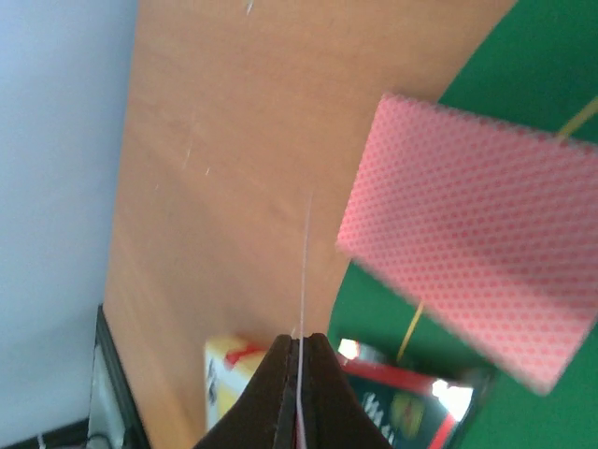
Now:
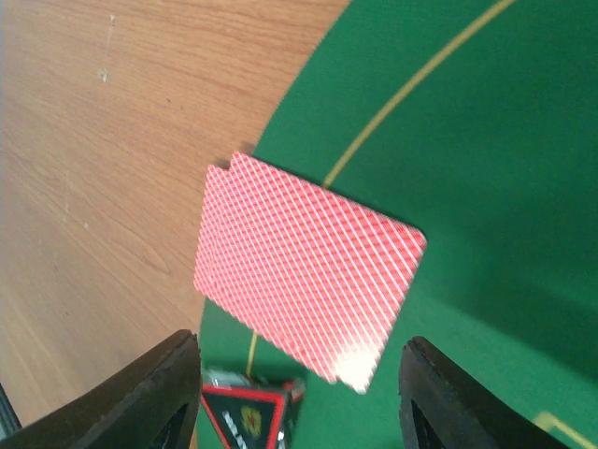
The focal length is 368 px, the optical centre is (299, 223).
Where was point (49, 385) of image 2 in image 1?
[149, 328]
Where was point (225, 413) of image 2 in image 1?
[369, 395]
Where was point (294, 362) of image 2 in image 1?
[476, 353]
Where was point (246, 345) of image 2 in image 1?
[401, 321]
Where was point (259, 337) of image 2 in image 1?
[423, 314]
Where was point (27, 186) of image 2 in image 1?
[150, 132]
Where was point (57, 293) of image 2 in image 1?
[168, 240]
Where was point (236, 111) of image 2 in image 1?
[433, 27]
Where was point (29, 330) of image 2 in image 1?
[136, 273]
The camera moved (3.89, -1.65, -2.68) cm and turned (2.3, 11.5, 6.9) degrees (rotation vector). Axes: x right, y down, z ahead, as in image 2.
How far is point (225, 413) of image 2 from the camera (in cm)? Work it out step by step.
In image 1: (369, 395)
Lens distortion: small
Corrected for the turn = (369, 395) rotated by (-2.3, -11.5, -6.9) degrees = (316, 404)
Disparity in x = 316 - 225 = 91 px
Pixels from centre = 316 - 299 = 17 px
Depth = (focal length · move right - pixels from centre · move ahead) / disparity = (368 · 3.89 - 17 · (-2.68)) / 91 = (1431.52 - (-45.56)) / 91 = 1477.08 / 91 = 16.2 cm
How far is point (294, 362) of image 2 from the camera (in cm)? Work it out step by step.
In image 1: (476, 353)
Lens distortion: small
Corrected for the turn = (476, 353) rotated by (-2.3, -11.5, -6.9) degrees = (408, 343)
Disparity in x = 408 - 294 = 114 px
Pixels from centre = 408 - 299 = 109 px
Depth = (focal length · move right - pixels from centre · move ahead) / disparity = (368 · 3.89 - 109 · (-2.68)) / 114 = (1431.52 - (-292.12)) / 114 = 1723.64 / 114 = 15.1 cm
